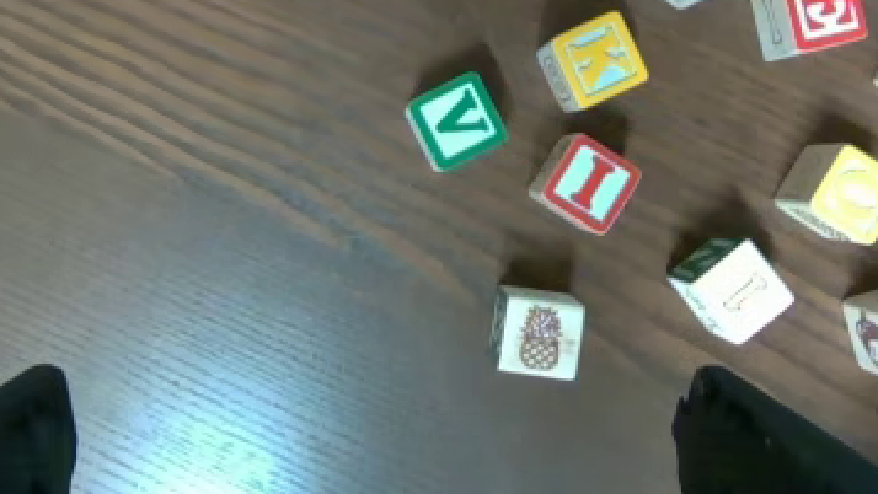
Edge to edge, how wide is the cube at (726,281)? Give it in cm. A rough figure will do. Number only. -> 3
